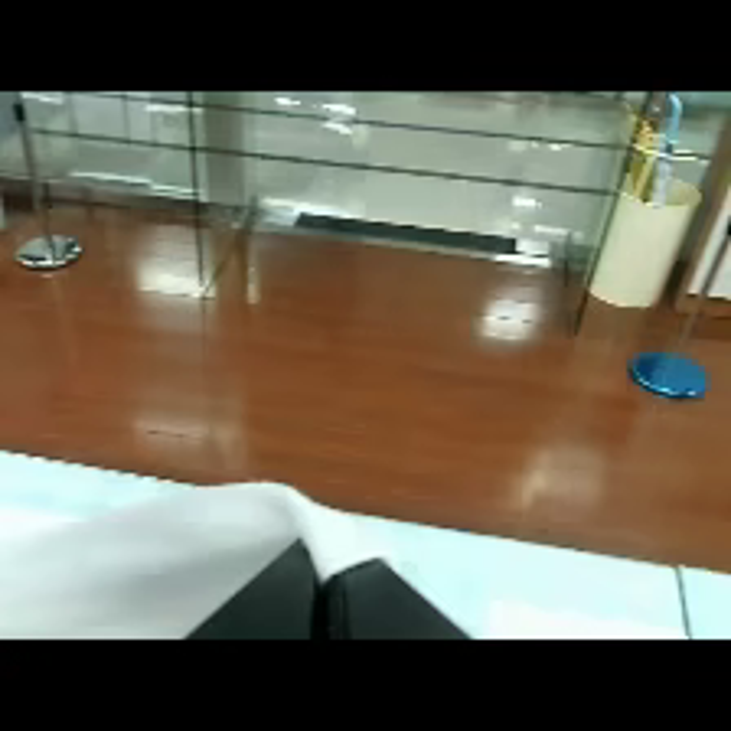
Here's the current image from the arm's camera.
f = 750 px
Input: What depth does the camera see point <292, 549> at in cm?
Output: Roughly 18.0 cm
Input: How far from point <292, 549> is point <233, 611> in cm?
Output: Roughly 4.0 cm
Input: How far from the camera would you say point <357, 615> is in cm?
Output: Roughly 14.4 cm
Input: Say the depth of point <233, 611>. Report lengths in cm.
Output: Roughly 14.1 cm
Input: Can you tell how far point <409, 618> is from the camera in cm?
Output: Roughly 13.9 cm
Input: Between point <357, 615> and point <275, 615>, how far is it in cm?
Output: Roughly 1.6 cm
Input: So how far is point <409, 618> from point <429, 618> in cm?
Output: Roughly 0.4 cm
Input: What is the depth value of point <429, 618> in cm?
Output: Roughly 13.9 cm
